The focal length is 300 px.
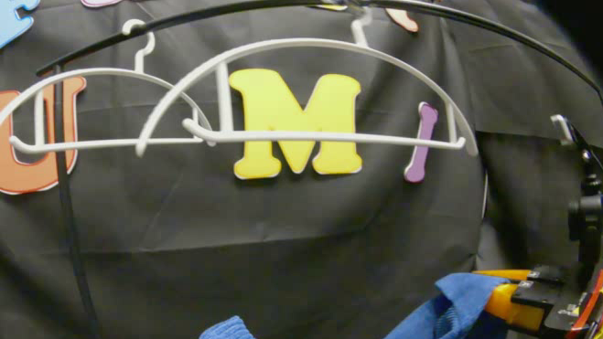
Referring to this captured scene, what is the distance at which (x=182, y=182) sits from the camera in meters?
0.565

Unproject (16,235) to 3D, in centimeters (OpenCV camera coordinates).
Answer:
(-59.9, 12.8, 38.7)

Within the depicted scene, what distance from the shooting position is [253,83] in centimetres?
62.2

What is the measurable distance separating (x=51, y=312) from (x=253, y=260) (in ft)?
1.734

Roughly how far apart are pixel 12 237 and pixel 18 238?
1.8cm

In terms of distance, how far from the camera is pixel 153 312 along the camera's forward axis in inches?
20.89

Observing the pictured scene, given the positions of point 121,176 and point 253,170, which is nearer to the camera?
point 121,176

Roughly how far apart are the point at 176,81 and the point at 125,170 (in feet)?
0.783

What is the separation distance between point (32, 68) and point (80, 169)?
12.22 inches

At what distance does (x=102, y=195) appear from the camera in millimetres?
489

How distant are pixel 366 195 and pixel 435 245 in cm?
32.9

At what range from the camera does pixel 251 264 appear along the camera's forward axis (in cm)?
63.2

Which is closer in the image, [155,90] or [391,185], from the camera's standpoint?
[155,90]

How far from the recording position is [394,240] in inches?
30.31

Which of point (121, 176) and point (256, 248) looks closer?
point (121, 176)

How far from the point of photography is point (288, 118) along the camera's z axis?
0.661 metres

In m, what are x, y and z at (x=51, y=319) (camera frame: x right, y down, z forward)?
(-0.578, 0.392, 0.413)

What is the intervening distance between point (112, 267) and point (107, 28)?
62.4cm

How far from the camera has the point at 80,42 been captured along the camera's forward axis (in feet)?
1.503

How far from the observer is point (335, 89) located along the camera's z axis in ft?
2.319

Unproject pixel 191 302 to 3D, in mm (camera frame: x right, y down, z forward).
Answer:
(-242, 350, 572)
